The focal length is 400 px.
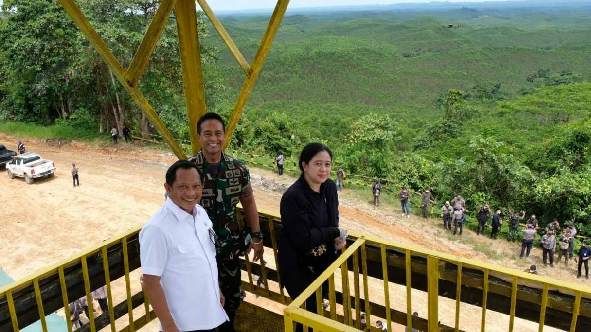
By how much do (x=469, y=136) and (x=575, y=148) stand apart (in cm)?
700

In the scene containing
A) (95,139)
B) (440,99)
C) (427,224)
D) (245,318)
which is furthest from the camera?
(440,99)

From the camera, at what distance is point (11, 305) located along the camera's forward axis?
239 centimetres

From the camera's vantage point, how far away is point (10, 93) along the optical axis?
25.4 m

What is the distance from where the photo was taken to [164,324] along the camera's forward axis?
2.23 m

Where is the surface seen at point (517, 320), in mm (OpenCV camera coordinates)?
(4978, 3463, 9000)

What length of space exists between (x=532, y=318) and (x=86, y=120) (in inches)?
980

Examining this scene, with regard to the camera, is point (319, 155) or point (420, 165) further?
point (420, 165)

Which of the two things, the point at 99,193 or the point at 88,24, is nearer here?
the point at 88,24

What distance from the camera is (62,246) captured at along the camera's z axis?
12.1m

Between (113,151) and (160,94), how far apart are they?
12.8 feet

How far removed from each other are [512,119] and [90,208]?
29905 mm

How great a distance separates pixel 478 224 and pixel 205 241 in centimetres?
1262

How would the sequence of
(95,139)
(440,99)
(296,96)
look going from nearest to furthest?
(95,139), (440,99), (296,96)

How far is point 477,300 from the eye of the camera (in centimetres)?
263

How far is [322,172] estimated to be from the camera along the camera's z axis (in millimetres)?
2559

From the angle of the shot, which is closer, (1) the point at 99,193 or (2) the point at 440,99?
(1) the point at 99,193

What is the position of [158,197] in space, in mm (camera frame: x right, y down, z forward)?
(-5131, 1166, 15182)

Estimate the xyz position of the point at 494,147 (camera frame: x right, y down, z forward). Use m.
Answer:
(7.54, -0.70, 15.23)

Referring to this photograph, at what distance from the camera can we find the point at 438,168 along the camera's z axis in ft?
56.0

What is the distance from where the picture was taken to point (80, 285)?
2.82 metres

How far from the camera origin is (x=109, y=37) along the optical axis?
16219 mm

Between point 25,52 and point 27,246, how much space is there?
36.0 feet
